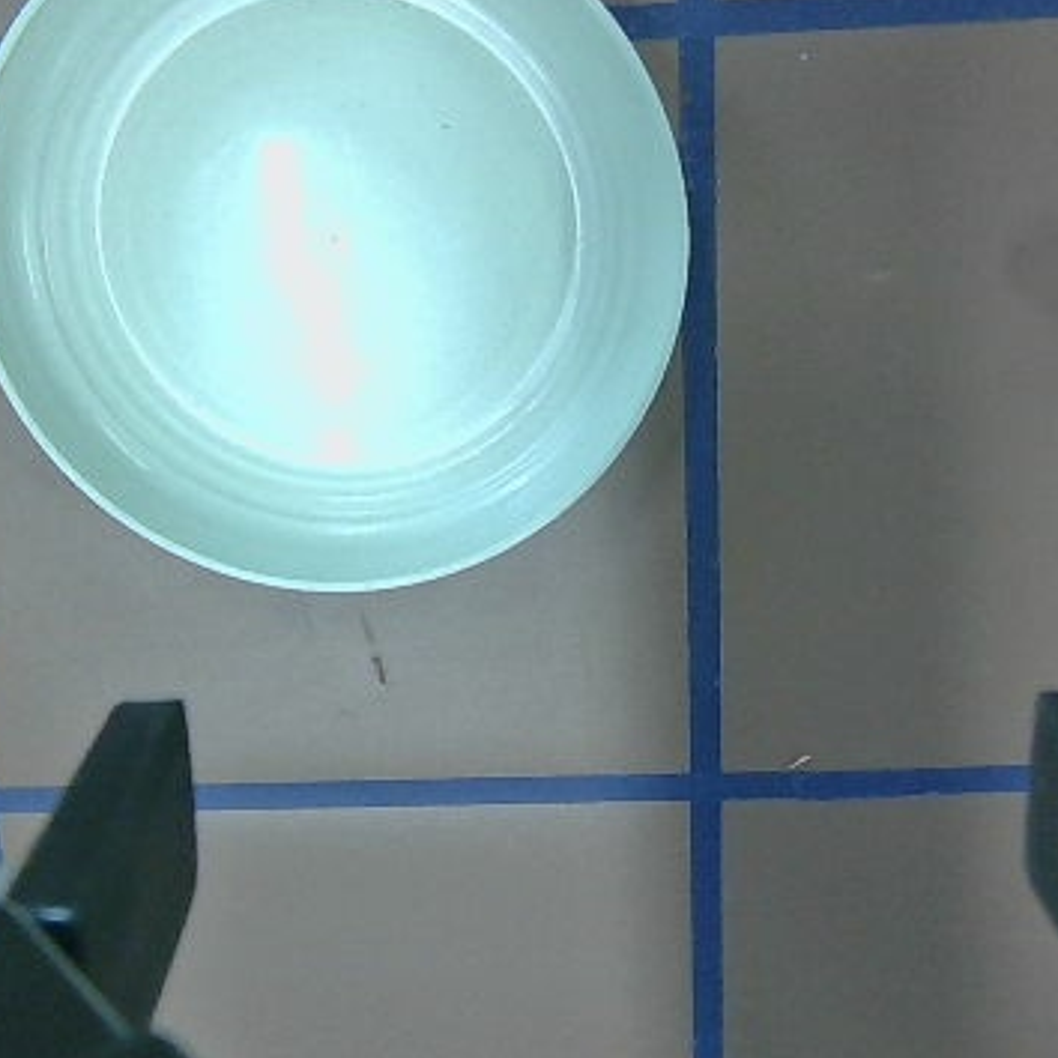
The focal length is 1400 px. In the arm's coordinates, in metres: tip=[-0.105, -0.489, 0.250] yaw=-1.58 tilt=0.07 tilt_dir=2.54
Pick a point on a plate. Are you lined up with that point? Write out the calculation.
Plate: pixel (327, 222)
Going straight down, the gripper lands at: (600, 311)
Gap right in the image ≈ -0.076 m
Gap up in the image ≈ 0.024 m
Image right, in the arm's axes = (cos(yaw), sin(yaw)) = (cos(-1.58), sin(-1.58)) = (-0.009, -1.000)
Image up, in the arm's axes = (-sin(yaw), cos(yaw)) = (1.000, -0.009)
Move = gap right × image right + gap up × image up = -0.076 × (-0.009, -1.000) + 0.024 × (1.000, -0.009) = (0.025, 0.076) m
Goal = tip + move = (-0.105, -0.489) + (0.025, 0.076) = (-0.080, -0.413) m
Distance to move = √(0.025² + 0.076²) = 0.080 m
Lined up (within 0.02 m)? 0.080 ≥ 0.02, so no
